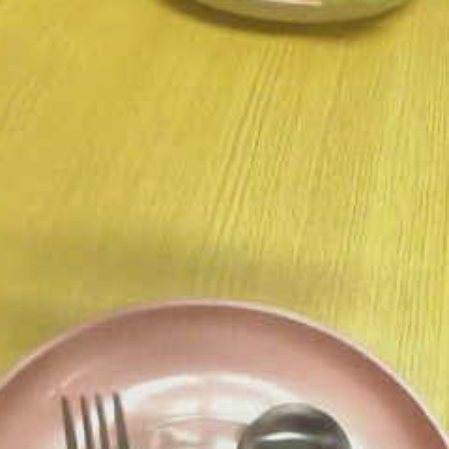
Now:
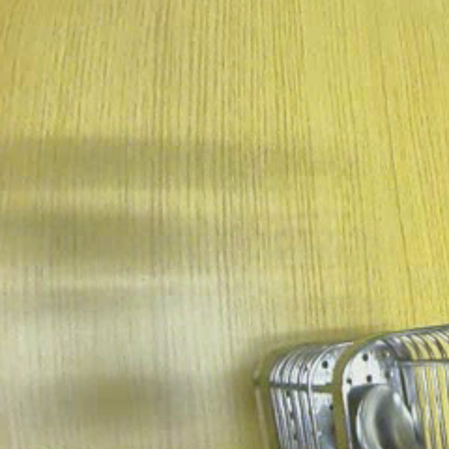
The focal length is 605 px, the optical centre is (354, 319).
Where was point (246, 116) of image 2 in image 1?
out of view
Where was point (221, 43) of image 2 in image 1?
out of view
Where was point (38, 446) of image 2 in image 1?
out of view
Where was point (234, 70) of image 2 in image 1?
out of view
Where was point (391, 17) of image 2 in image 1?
out of view
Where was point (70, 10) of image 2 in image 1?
out of view
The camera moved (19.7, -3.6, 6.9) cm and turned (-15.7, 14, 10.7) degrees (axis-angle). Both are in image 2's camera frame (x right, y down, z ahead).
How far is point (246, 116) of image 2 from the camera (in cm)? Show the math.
Match in image 1: out of view, so can't triangulate
Depth by eye ~ 29.6 cm
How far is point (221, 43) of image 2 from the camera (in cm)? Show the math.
Match in image 1: out of view, so can't triangulate
Depth by eye ~ 29.3 cm
